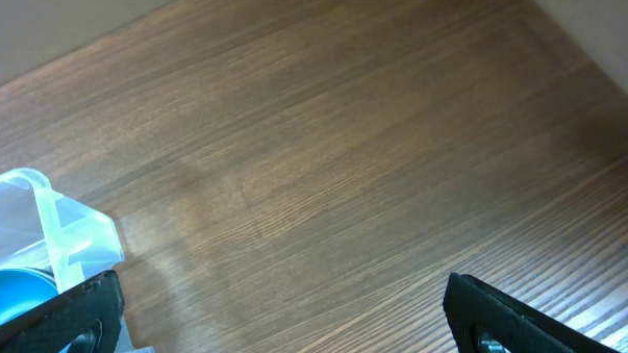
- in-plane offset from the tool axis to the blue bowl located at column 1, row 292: Left by 308 millimetres, down by 199 millimetres.
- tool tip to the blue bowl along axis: 192 millimetres.
